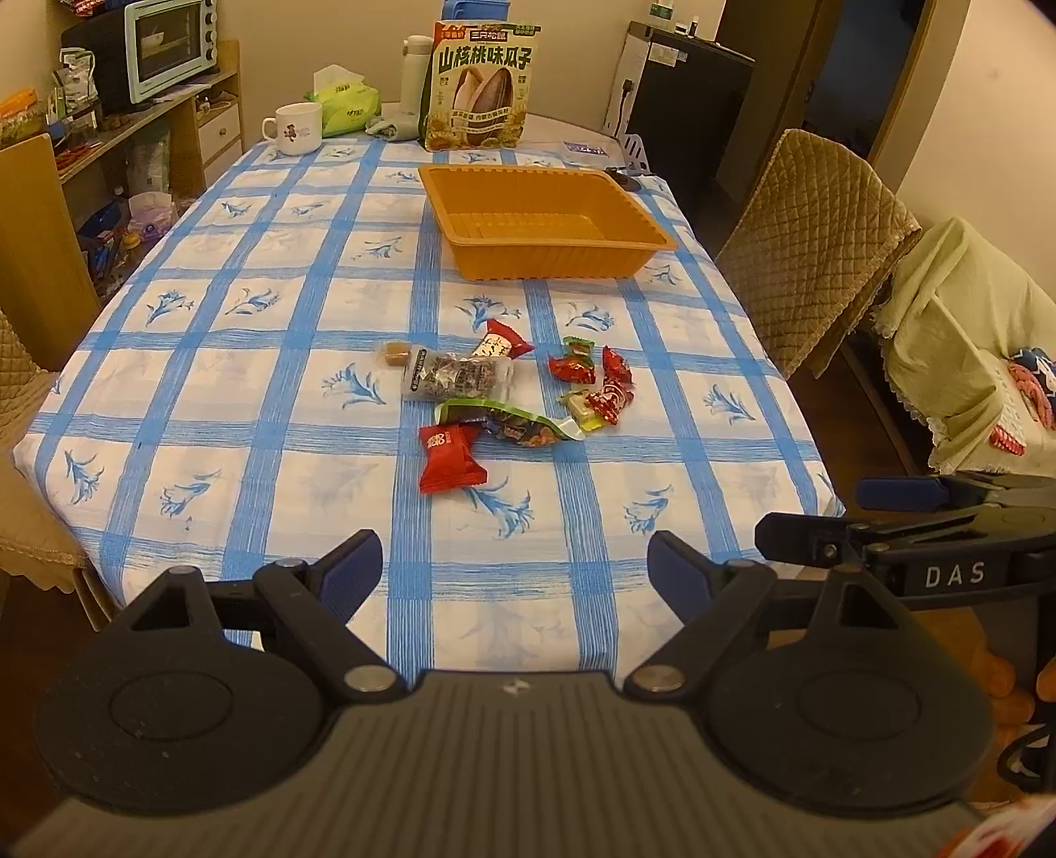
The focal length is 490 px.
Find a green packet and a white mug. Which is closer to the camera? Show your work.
Green packet: at (515, 424), depth ≈ 37.2 cm
White mug: at (298, 123), depth ≈ 66.5 cm
Compare the depths: 37.2 < 66.5
Closer to the camera: green packet
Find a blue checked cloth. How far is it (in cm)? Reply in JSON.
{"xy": [229, 424], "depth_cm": 35.5}
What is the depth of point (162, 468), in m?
0.316
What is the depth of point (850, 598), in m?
0.075
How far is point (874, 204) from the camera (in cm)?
70.1
